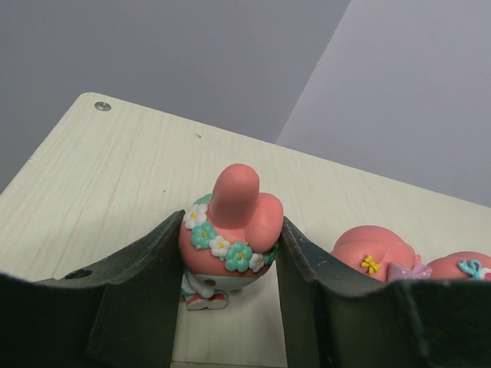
fingertips to the pink toy at pixel column 461, row 264: 0.132 m
fingertips to the purple bow: 0.078 m
end effector tip to the pink figurine at pixel column 231, row 228 distance: 0.036 m
